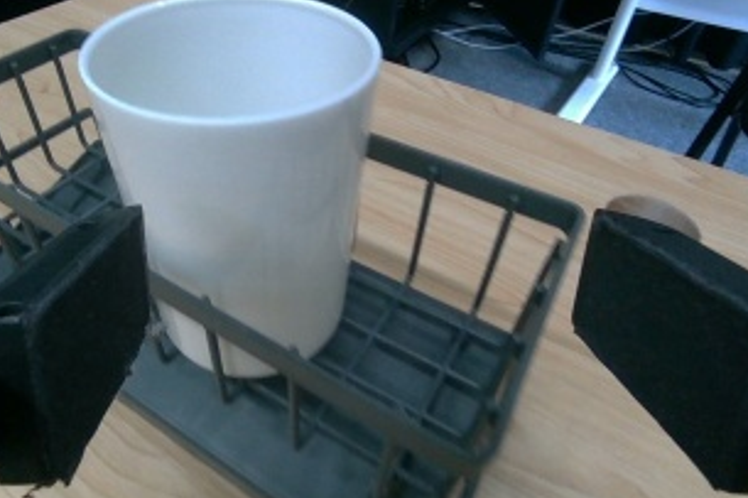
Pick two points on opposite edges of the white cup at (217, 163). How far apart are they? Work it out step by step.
Physical span ≈ 6.3 cm
Opposite edges: (105, 146), (357, 184)
Apparent span = √((357 - 105)² + (184 - 146)²) = 255 px
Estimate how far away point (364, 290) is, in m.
0.21
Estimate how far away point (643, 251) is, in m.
0.08
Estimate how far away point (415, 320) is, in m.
0.21
